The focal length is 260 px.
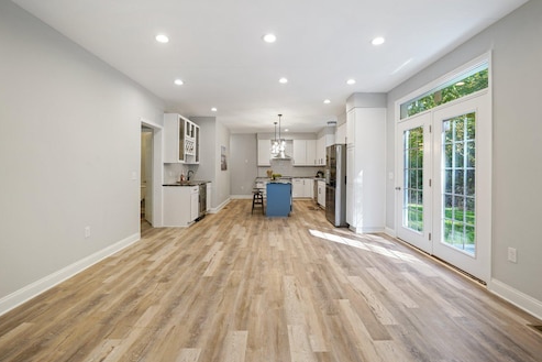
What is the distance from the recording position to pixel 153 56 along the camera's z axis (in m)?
3.25

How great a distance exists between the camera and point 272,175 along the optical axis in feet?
25.0

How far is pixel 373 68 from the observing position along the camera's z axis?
3.70 metres

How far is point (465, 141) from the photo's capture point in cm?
301

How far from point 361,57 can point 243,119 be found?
4727 mm

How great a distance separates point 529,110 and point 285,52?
245cm

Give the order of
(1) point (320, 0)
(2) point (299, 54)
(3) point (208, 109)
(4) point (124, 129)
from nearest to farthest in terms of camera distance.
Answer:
1. (1) point (320, 0)
2. (2) point (299, 54)
3. (4) point (124, 129)
4. (3) point (208, 109)

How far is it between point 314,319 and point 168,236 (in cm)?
349

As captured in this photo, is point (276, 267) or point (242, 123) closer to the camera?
point (276, 267)

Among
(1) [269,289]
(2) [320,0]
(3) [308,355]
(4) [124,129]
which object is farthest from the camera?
(4) [124,129]

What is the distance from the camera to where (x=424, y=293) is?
8.58ft

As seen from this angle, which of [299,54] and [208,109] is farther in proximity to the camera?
[208,109]

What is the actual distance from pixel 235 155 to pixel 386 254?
24.8 ft

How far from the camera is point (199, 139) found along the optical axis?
7170 mm

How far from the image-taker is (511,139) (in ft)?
7.90

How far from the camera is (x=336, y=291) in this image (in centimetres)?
265

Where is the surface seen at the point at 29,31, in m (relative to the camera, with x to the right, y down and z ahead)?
(-2.26, -1.41, 2.32)

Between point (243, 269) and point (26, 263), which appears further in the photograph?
point (243, 269)

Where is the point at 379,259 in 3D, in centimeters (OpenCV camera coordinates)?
(146, 103, 359)

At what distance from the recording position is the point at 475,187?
2867 mm

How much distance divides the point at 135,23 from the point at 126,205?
2.70 m

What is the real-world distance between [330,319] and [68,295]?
2.43m

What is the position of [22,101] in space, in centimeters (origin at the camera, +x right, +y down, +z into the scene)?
(-225, -73, 229)
